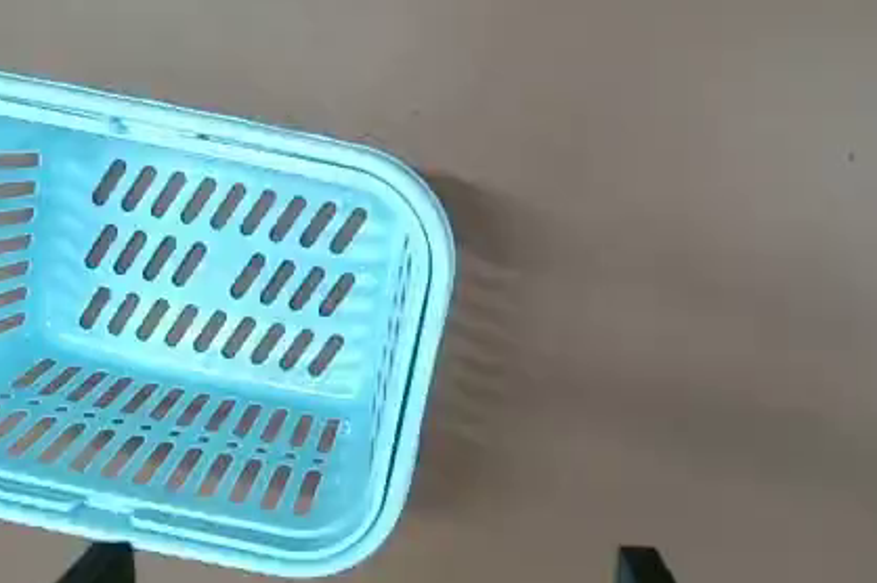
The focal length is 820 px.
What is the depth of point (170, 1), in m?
0.554
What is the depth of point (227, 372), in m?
0.608
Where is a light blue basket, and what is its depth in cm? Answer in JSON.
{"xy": [147, 324], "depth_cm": 60.6}
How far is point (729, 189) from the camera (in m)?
0.563
